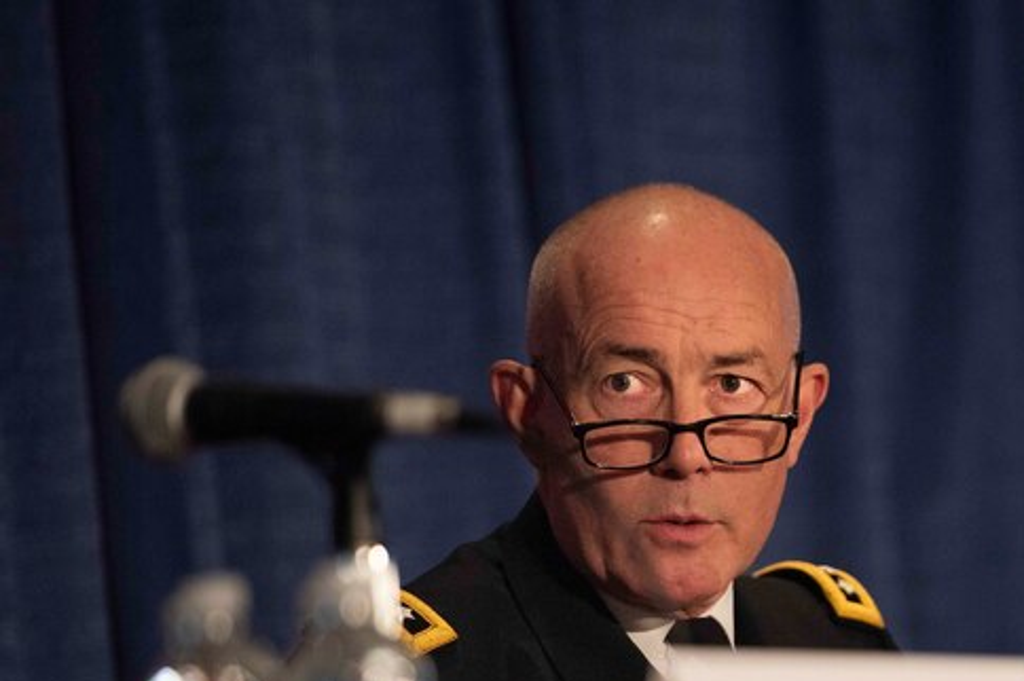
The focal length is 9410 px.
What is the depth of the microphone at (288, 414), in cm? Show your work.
Edge pixels: (120, 412), (494, 414)
Physical size across the view ~ 18.6 cm
Size in the image = sqrt((494 - 120)**2 + (414 - 412)**2) = 374 px
Depth = focal length * physical size / size in the image = 9410 * 18.6 / 374 = 468.0 cm
